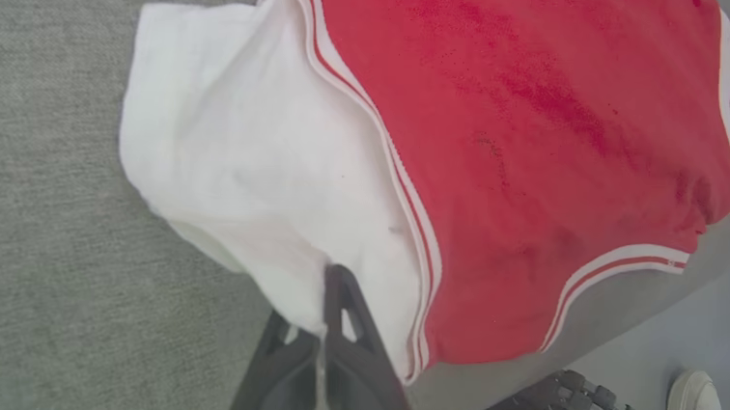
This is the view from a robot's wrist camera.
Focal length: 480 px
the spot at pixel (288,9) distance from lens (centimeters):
17.1
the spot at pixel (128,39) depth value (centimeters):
14.8
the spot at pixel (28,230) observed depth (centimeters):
12.7
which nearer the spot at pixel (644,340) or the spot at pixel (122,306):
spot at pixel (122,306)
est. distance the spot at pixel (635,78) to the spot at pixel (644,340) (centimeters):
86.4
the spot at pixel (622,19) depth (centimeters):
28.1
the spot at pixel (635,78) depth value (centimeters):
27.8
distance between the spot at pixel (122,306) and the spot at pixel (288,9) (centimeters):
11.5
